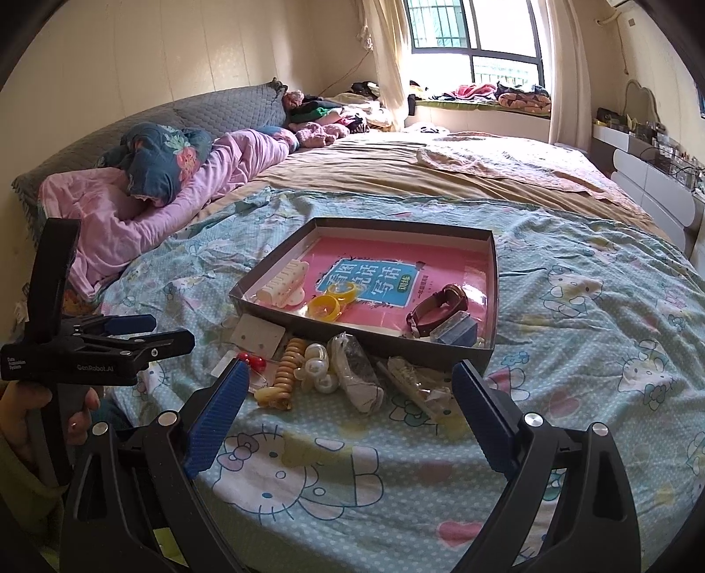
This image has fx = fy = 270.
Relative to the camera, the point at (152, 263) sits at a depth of 0.523 m.
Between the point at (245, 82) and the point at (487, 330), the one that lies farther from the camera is the point at (245, 82).
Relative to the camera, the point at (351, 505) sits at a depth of 0.146 m.
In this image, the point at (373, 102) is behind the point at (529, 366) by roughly 1.851 m.
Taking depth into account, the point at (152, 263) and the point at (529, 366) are 0.732 m apart.
